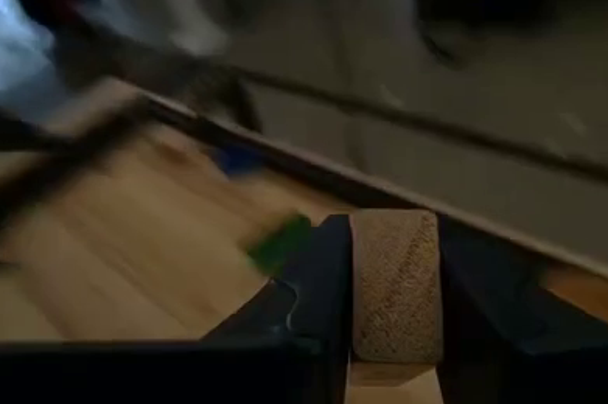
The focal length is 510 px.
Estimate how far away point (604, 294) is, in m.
0.313
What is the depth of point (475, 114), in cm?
194.8
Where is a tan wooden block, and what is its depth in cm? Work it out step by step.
Pixel: (394, 285)
Edge pixels: (395, 210), (397, 364)
Apparent span = √((397 - 395)² + (364 - 210)²) = 154 px
Physical span ≈ 2.7 cm
Distance = focal length × physical span / apparent span = 510 × 2.7 / 154 = 8.9 cm
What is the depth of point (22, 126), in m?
0.181
